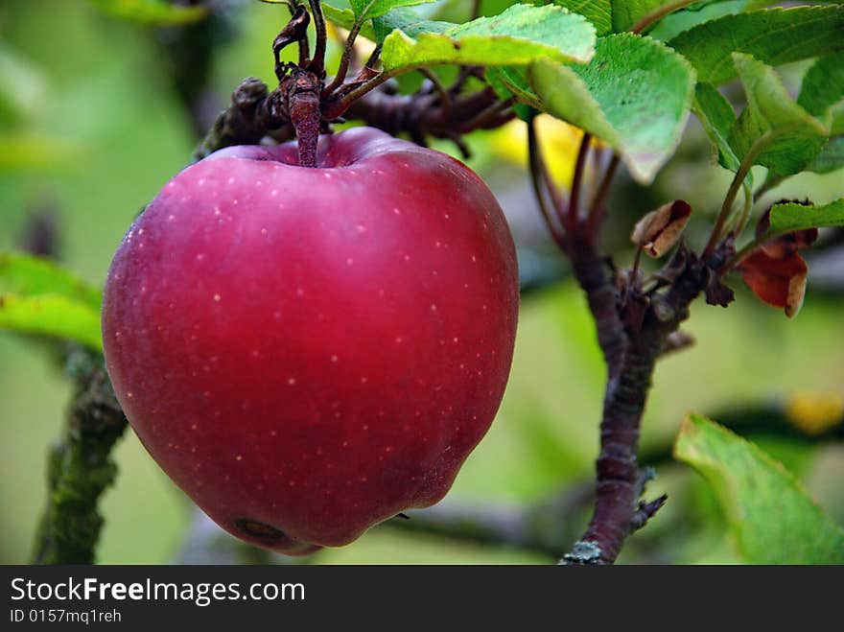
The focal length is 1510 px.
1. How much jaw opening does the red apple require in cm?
7.4 cm
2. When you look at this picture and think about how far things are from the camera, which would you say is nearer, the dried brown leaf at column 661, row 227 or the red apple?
The red apple
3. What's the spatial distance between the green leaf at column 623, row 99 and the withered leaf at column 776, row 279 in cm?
7.3 cm
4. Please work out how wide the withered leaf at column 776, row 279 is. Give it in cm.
1.2 cm
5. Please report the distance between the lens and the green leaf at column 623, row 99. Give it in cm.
25.6 cm
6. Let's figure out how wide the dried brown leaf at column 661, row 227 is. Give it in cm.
0.8 cm
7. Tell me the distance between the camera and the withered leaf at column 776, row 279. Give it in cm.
31.1 cm
